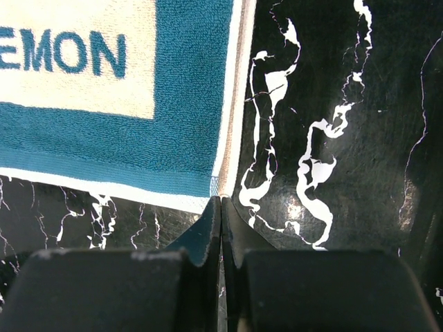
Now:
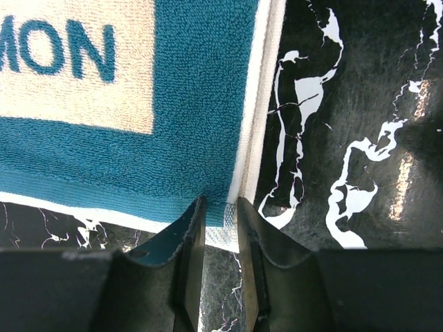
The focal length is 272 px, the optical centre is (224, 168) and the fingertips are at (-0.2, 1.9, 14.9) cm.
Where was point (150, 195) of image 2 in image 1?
[151, 169]
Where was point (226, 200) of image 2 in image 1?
[211, 174]
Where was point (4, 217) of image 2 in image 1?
[31, 196]
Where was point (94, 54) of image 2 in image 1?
[110, 56]
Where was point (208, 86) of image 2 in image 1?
[196, 79]
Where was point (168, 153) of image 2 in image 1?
[165, 134]
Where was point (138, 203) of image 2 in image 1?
[142, 177]
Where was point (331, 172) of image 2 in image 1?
[298, 148]
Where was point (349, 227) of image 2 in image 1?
[316, 195]
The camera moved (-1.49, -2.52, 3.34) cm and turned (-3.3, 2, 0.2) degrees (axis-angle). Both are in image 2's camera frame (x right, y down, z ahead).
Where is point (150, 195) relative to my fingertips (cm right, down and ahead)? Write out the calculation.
Same point in image 1: (151, 169)
Lens distortion: small
Corrected for the turn = (151, 169) rotated by (3.3, -2, -0.2) degrees = (141, 154)
Disparity in y = 154 - 195 = -41 px
Pixels from centre = 154 - 168 = -14 px
Depth = (focal length * move down - pixels from centre * move ahead) / disparity = (272 * (-2.52) - (-14) * 3.34) / (-41) = (-685.44 - (-46.76)) / (-41) = -638.68 / (-41) = 15.6 cm
Right of the camera = (x - centre x) * depth / focal length = (150 - 224) * 15.6 / 272 = -4.2 cm
Down from the camera = (y - centre y) * depth / focal length = (195 - 168) * 15.6 / 272 = 1.5 cm
Offset = (right, down, depth) - fingertips = (-4.2, 1.5, 15.6) - (-0.2, 1.9, 14.9) = (-4.0, -0.4, 0.7) cm
If I closed now, would that point be between the fingertips? maybe
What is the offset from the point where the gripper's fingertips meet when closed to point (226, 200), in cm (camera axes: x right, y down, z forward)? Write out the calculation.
Same point in image 1: (211, 174)
Lens distortion: small
Corrected for the turn = (211, 174) rotated by (3.3, -2, -0.2) degrees = (201, 158)
Disparity in y = 158 - 200 = -42 px
Pixels from centre = 158 - 168 = -10 px
Depth = (focal length * move down - pixels from centre * move ahead) / disparity = (272 * (-2.52) - (-10) * 3.34) / (-42) = (-685.44 - (-33.4)) / (-42) = -652.04 / (-42) = 15.5 cm
Right of the camera = (x - centre x) * depth / focal length = (226 - 224) * 15.5 / 272 = 0.1 cm
Down from the camera = (y - centre y) * depth / focal length = (200 - 168) * 15.5 / 272 = 1.8 cm
Offset = (right, down, depth) - fingertips = (0.1, 1.8, 15.5) - (-0.2, 1.9, 14.9) = (0.3, -0.1, 0.6) cm
If I closed now, would that point be between the fingertips? yes
